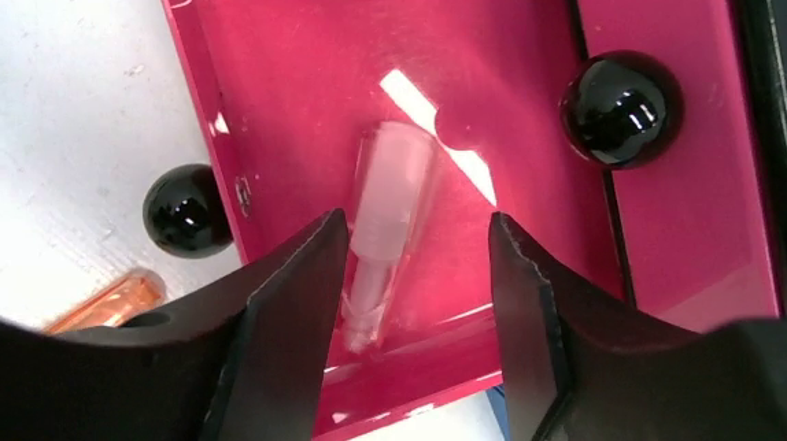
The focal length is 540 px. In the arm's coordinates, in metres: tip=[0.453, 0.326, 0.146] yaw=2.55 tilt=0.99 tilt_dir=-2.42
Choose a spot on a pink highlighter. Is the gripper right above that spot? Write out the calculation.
Pink highlighter: pixel (401, 159)
Going straight down, the gripper lands at: (376, 216)
Offset right in the picture ≈ 0.009 m
Offset up in the picture ≈ 0.021 m
Picture right, in the arm's axes = (cos(yaw), sin(yaw)) = (cos(2.55), sin(2.55)) = (-0.830, 0.558)
Picture up, in the arm's axes = (-sin(yaw), cos(yaw)) = (-0.558, -0.830)
Move = offset right · picture right + offset up · picture up = 0.009 · (-0.830, 0.558) + 0.021 · (-0.558, -0.830) = (-0.019, -0.012) m
New position = tip + move = (0.453, 0.326) + (-0.019, -0.012) = (0.434, 0.314) m
Length of the move = √((-0.019)² + (-0.012)²) = 0.022 m
Lined up (within 0.02 m)? 0.022 ≥ 0.02, so no
